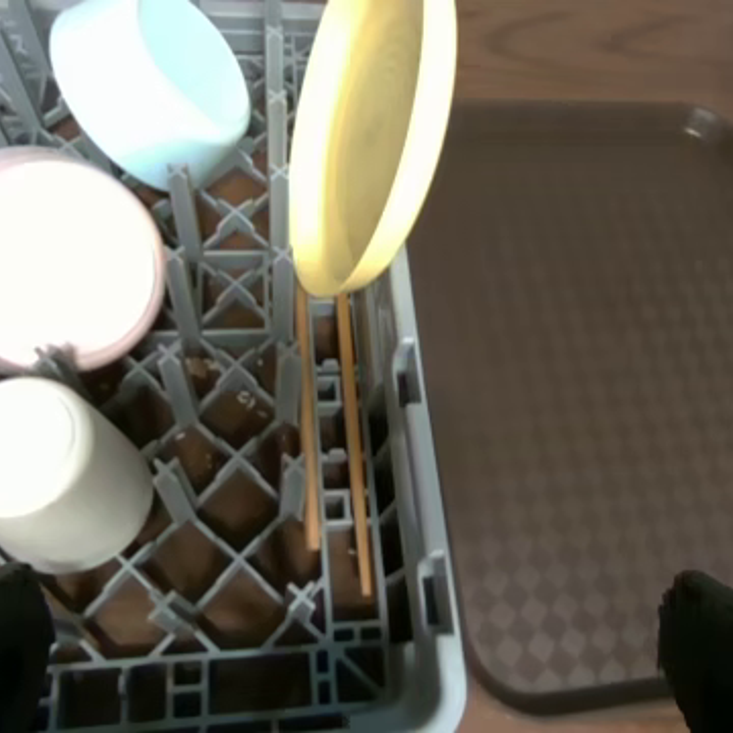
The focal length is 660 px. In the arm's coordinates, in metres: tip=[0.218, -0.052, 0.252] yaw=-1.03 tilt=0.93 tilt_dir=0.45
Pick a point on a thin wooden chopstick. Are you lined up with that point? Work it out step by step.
Thin wooden chopstick: at (353, 389)
Spot straight below the gripper: (287, 668)
Offset right in the picture ≈ 0.029 m
Offset up in the picture ≈ 0.144 m
Picture right, in the arm's axes = (cos(yaw), sin(yaw)) = (cos(-1.03), sin(-1.03)) = (0.515, -0.857)
Picture up, in the arm's axes = (-sin(yaw), cos(yaw)) = (0.857, 0.515)
Move = offset right × picture right + offset up × picture up = 0.029 × (0.515, -0.857) + 0.144 × (0.857, 0.515) = (0.138, 0.049) m
New position = tip + move = (0.218, -0.052) + (0.138, 0.049) = (0.356, -0.003) m
Distance to move = √(0.138² + 0.049²) = 0.146 m
Lined up (within 0.02 m)? 0.146 ≥ 0.02, so no
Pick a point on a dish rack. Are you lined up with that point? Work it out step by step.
Dish rack: at (224, 638)
Spot straight below the gripper: (287, 668)
Offset right in the picture ≈ -0.032 m
Offset up in the picture ≈ 0.013 m
Picture right, in the arm's axes = (cos(yaw), sin(yaw)) = (cos(-1.03), sin(-1.03)) = (0.515, -0.857)
Picture up, in the arm's axes = (-sin(yaw), cos(yaw)) = (0.857, 0.515)
Move = offset right × picture right + offset up × picture up = -0.032 × (0.515, -0.857) + 0.013 × (0.857, 0.515) = (-0.005, 0.034) m
New position = tip + move = (0.218, -0.052) + (-0.005, 0.034) = (0.213, -0.018) m
Distance to move = √((-0.005)² + 0.034²) = 0.034 m
Lined up (within 0.02 m)? 0.034 ≥ 0.02, so no
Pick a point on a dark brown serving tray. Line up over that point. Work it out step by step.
Dark brown serving tray: at (664, 444)
Spot straight below the gripper: (287, 668)
Offset right in the picture ≈ 0.224 m
Offset up in the picture ≈ 0.128 m
Picture right, in the arm's axes = (cos(yaw), sin(yaw)) = (cos(-1.03), sin(-1.03)) = (0.515, -0.857)
Picture up, in the arm's axes = (-sin(yaw), cos(yaw)) = (0.857, 0.515)
Move = offset right × picture right + offset up × picture up = 0.224 × (0.515, -0.857) + 0.128 × (0.857, 0.515) = (0.225, -0.126) m
New position = tip + move = (0.218, -0.052) + (0.225, -0.126) = (0.443, -0.178) m
Distance to move = √(0.225² + (-0.126)²) = 0.258 m
Lined up already (within 0.02 m)? 0.258 ≥ 0.02, so no
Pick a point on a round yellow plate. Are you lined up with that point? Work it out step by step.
Round yellow plate: at (379, 74)
Spot straight below the gripper: (287, 668)
Offset right in the picture ≈ 0.028 m
Offset up in the picture ≈ 0.278 m
Picture right, in the arm's axes = (cos(yaw), sin(yaw)) = (cos(-1.03), sin(-1.03)) = (0.515, -0.857)
Picture up, in the arm's axes = (-sin(yaw), cos(yaw)) = (0.857, 0.515)
Move = offset right × picture right + offset up × picture up = 0.028 × (0.515, -0.857) + 0.278 × (0.857, 0.515) = (0.253, 0.119) m
New position = tip + move = (0.218, -0.052) + (0.253, 0.119) = (0.471, 0.067) m
Distance to move = √(0.253² + 0.119²) = 0.280 m
Lined up (within 0.02 m)? 0.280 ≥ 0.02, so no
